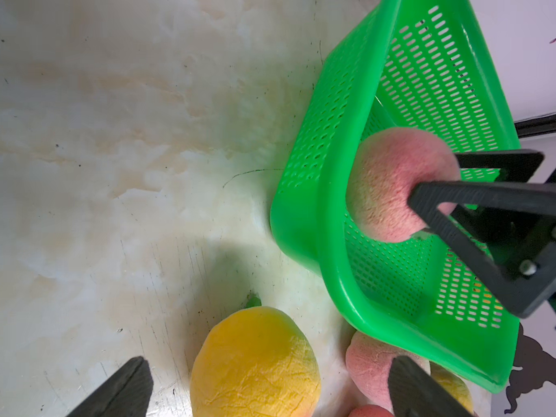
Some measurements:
Locate the yellow peach seen at column 252, row 386 first; is the held pink peach seen at column 392, row 183 on its left or right side in the image? -> right
To get the held pink peach seen at column 392, row 183 onto the yellow peach seen at column 252, row 386, is the required image direction down or up? -> down
Moving forward 20 cm, would the gripper's fingertips go farther than the held pink peach seen at column 392, row 183? -> yep
